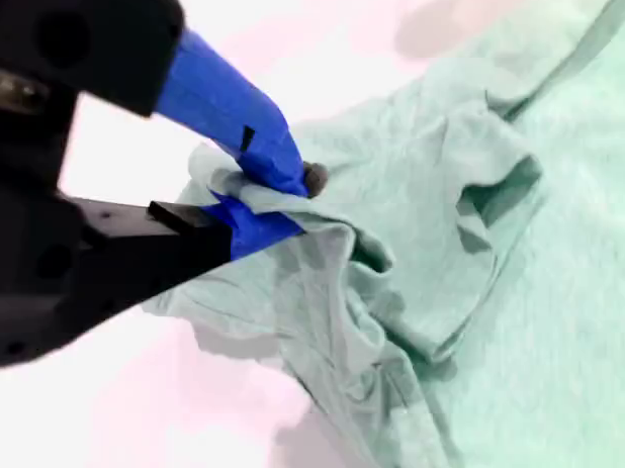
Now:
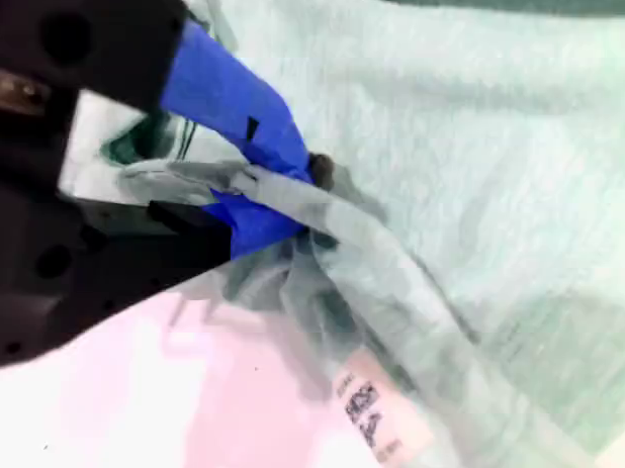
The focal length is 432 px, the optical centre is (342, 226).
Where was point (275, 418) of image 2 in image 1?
out of view
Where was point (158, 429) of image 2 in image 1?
out of view
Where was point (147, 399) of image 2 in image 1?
out of view
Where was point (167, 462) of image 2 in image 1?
out of view
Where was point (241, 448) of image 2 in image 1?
out of view
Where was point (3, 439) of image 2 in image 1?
out of view
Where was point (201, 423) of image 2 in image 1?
out of view
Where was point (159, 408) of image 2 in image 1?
out of view
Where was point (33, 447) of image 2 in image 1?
out of view
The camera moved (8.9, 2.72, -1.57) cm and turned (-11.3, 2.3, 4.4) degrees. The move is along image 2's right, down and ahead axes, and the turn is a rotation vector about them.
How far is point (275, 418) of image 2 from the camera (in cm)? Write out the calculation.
Same point in image 1: out of view, so can't triangulate
Depth ≈ 12.8 cm
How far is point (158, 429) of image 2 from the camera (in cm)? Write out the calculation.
Same point in image 1: out of view, so can't triangulate
Depth ≈ 15.4 cm
